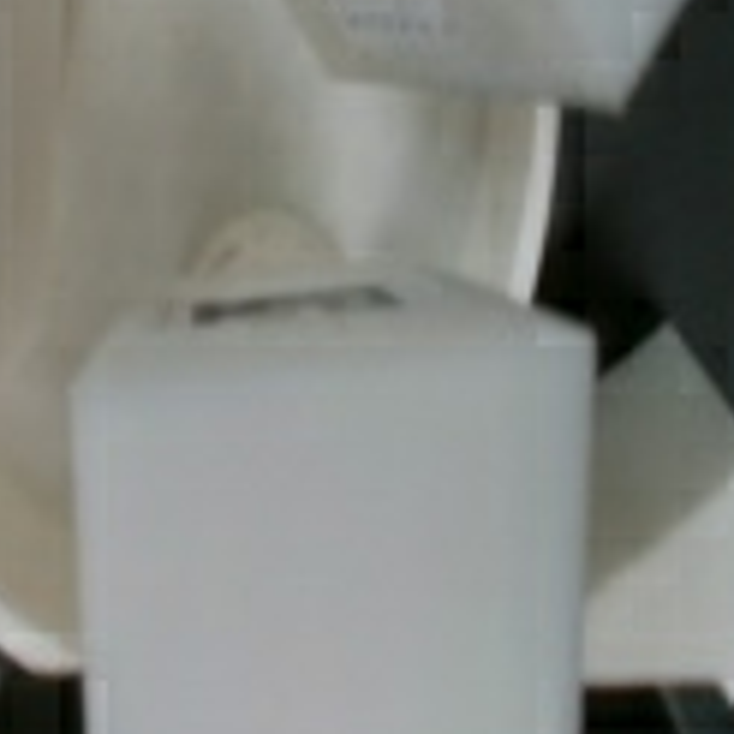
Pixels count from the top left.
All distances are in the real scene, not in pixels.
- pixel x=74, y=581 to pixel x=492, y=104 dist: 3.0 inches.
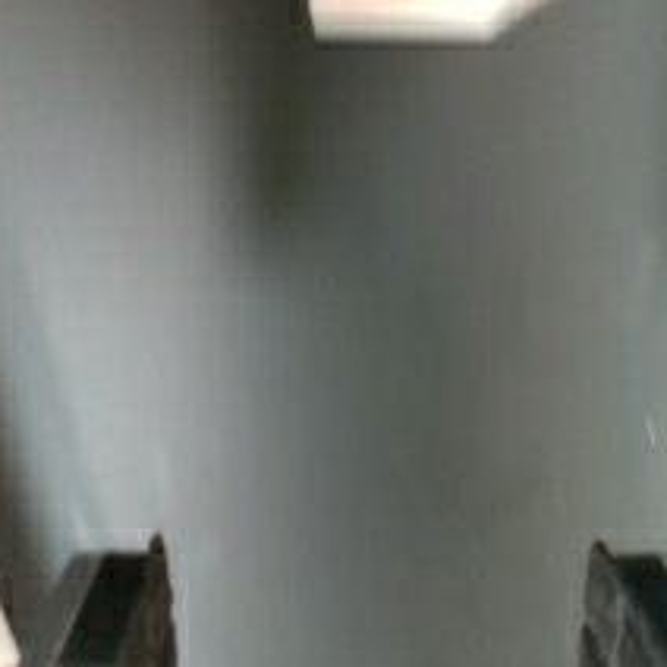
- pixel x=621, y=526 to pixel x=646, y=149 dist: 2.3 inches.
